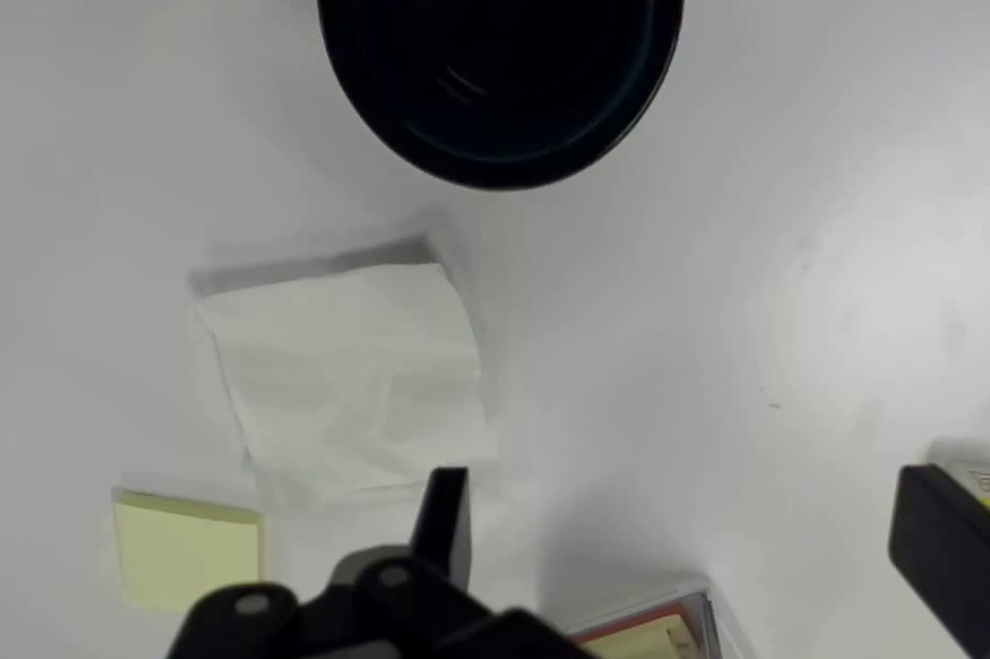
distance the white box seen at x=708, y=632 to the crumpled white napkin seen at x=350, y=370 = 9 inches
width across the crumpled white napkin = 5 inches
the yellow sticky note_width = 3 inches
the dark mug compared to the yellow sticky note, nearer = the dark mug
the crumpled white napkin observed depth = 15 inches
